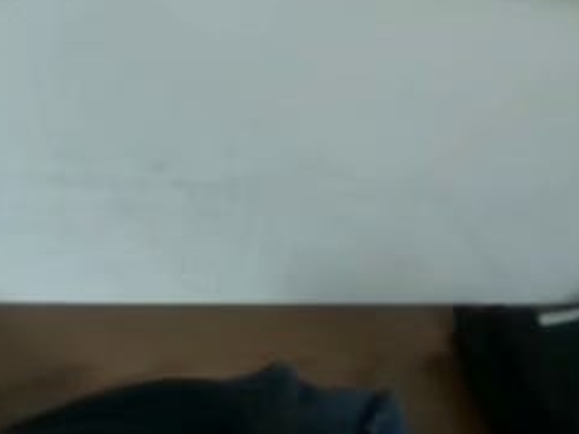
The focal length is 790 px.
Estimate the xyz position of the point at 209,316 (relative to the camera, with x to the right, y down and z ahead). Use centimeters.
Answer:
(-7.6, 9.2, 73.5)

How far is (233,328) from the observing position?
73.5cm

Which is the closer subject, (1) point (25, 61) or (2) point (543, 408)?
(1) point (25, 61)

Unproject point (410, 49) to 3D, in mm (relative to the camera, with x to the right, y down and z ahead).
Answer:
(91, -128, 608)

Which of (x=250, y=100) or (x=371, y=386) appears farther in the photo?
(x=371, y=386)

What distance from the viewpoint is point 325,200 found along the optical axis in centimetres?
69.3

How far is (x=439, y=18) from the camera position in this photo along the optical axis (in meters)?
0.60

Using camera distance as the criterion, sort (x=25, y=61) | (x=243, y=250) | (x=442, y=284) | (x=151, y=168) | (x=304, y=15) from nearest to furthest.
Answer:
(x=25, y=61) → (x=304, y=15) → (x=151, y=168) → (x=243, y=250) → (x=442, y=284)

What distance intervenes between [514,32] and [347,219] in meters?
0.21

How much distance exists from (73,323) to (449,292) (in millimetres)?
390

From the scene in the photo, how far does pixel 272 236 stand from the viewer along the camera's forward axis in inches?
27.74

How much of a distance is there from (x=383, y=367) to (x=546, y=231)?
21.9 centimetres

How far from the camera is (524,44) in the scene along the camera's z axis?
0.64 m

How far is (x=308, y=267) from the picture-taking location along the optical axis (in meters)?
0.75

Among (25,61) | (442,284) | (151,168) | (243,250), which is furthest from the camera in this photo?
(442,284)

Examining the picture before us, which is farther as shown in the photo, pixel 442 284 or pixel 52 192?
pixel 442 284

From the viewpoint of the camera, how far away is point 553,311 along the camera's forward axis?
866mm

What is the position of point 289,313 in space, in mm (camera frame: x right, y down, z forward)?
(-2, 94, 773)

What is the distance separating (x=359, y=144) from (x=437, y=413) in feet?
0.86

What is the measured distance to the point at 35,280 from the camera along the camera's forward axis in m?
0.65

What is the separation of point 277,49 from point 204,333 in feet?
0.92

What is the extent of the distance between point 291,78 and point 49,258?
0.25 metres

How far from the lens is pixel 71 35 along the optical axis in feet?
1.68
